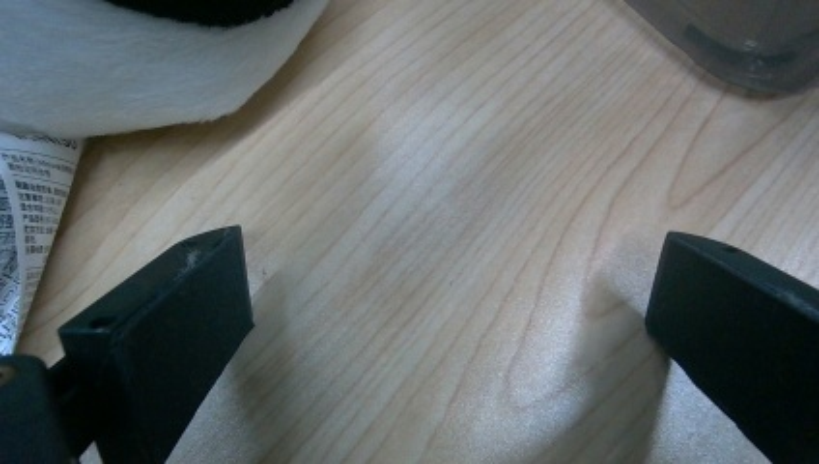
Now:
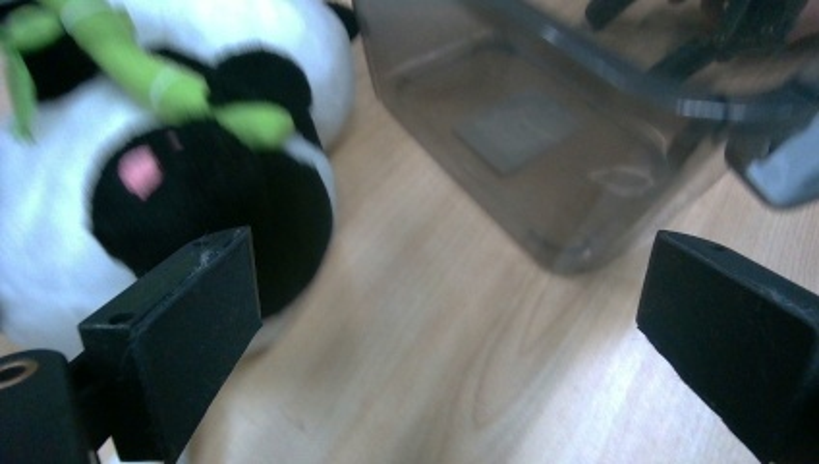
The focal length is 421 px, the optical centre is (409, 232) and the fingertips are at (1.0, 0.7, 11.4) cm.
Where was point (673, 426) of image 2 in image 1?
out of view
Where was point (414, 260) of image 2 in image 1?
[482, 53]
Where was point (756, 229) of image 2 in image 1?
out of view
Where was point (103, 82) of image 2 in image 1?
out of view
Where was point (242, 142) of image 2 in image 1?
out of view
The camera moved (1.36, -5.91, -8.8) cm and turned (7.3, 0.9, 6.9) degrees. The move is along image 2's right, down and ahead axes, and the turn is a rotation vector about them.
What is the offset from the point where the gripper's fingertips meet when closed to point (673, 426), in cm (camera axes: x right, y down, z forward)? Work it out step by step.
Same point in image 1: out of view, so can't triangulate
Depth by eye: about 18.1 cm
Right of the camera: about 11.5 cm
Down from the camera: about 8.4 cm
From the fingertips = (right, down, depth) - fingertips = (11.5, 8.4, 18.1) - (1.0, 0.7, 11.4) = (10.5, 7.7, 6.7) cm
Between the fingers? no
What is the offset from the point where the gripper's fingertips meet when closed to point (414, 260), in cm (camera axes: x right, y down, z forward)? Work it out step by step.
Same point in image 1: (482, 53)
Lens distortion: small
Without the rotation = (482, 53) rotated by (-7.3, -0.9, -6.9) degrees = (454, 107)
Disparity in y = 107 - 260 = -153 px
Pixels from centre = 107 - 232 = -125 px
Depth = (focal length * move down - pixels from centre * move ahead) / disparity = (421 * (-5.91) - (-125) * (-8.8)) / (-153) = (-2488.11 - 1100) / (-153) = -3588.11 / (-153) = 23.5 cm
Right of the camera = (x - centre x) * depth / focal length = (414 - 409) * 23.5 / 421 = 0.3 cm
Down from the camera = (y - centre y) * depth / focal length = (260 - 232) * 23.5 / 421 = 1.6 cm
From the fingertips = (right, down, depth) - fingertips = (0.3, 1.6, 23.5) - (1.0, 0.7, 11.4) = (-0.7, 0.9, 12.1) cm
Between the fingers? no
